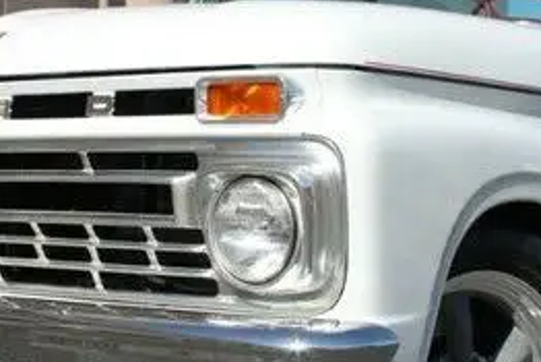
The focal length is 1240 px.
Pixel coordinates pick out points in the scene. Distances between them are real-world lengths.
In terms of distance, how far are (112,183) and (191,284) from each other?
0.31 meters

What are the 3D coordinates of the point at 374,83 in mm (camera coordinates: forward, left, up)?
(2857, -241, 224)

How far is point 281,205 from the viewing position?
2.81 meters

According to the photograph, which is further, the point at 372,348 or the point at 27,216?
the point at 27,216

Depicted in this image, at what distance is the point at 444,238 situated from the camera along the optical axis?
2963mm

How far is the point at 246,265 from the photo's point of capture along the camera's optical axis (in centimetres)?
284

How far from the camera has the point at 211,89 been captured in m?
2.84

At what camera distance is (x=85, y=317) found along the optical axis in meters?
2.90

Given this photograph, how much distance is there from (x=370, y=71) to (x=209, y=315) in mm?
671

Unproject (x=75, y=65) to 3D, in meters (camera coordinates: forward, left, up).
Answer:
(3.06, 0.48, 0.28)

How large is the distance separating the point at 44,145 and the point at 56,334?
475 millimetres

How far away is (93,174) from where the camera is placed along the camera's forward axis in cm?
302

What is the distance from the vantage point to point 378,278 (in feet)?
9.12

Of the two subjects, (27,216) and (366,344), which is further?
(27,216)

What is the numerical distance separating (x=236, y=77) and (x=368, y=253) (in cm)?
50

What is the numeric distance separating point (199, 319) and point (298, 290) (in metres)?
0.23

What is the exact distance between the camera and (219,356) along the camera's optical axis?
270 centimetres

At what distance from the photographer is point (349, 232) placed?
2.77m

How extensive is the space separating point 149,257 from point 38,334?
316 millimetres

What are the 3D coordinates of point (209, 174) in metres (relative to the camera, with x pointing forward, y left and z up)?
(2.86, 0.14, 0.01)
